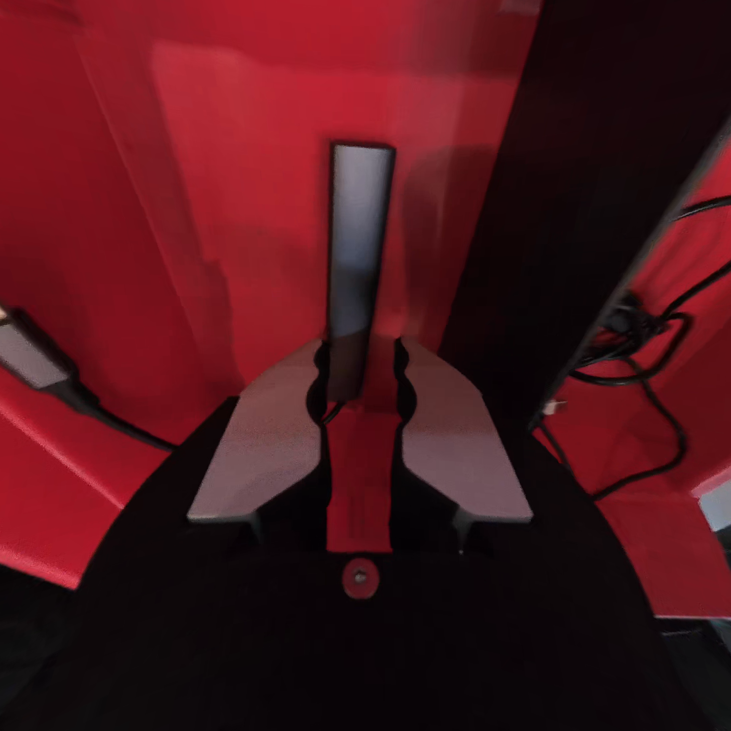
Which is further off, the spot at x=600, y=530 or the red bin @ x=257, y=118?
A. the red bin @ x=257, y=118
B. the spot at x=600, y=530
Answer:
A
Going by depth from the camera, is the black divider @ x=593, y=158 the nearer one relative to the slim grey hub @ x=359, y=237?
A. Yes
B. No
Answer:
A
Find the distance between the spot at x=559, y=139 and the camera.
A. 2.9 in
B. 1.8 in
C. 4.6 in
D. 7.4 in
Answer:
A
How far does the camera sit from the spot at x=485, y=196?
A. 2.3 in
B. 4.4 in
Answer:
B
